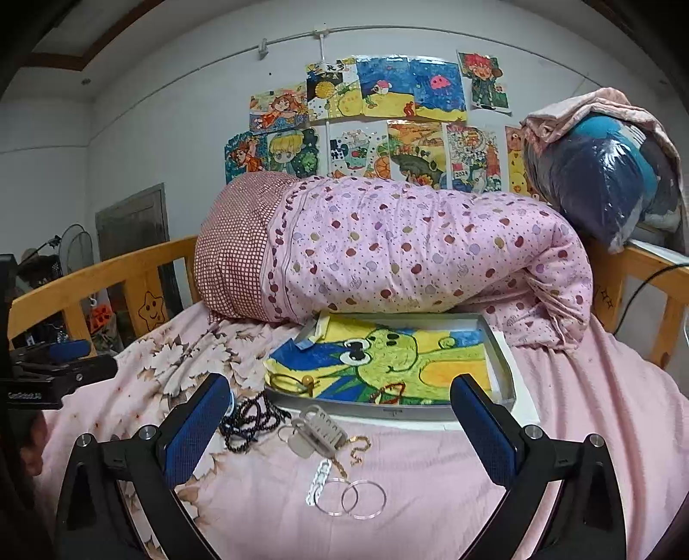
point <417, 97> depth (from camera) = 90.9 centimetres
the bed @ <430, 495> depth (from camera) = 20.0 centimetres
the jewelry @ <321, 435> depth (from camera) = 25.7 centimetres
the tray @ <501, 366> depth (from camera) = 34.0 centimetres
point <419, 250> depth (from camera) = 44.6 centimetres
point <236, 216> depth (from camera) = 59.3 centimetres
